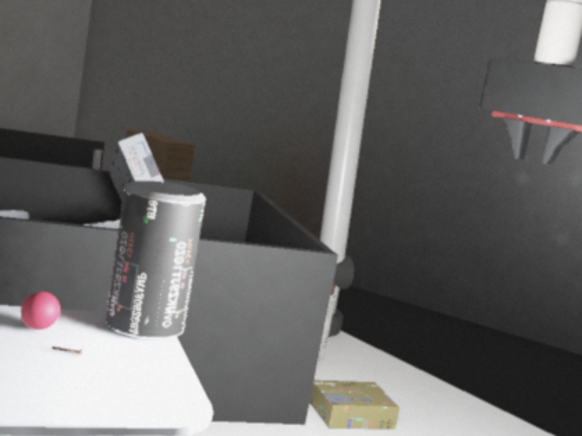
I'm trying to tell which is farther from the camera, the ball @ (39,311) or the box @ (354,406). the box
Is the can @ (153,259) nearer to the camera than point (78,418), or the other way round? point (78,418)
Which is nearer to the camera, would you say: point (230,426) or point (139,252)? point (139,252)
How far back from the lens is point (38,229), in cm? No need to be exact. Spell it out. eighty-two centimetres
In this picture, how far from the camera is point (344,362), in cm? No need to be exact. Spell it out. one hundred twenty centimetres
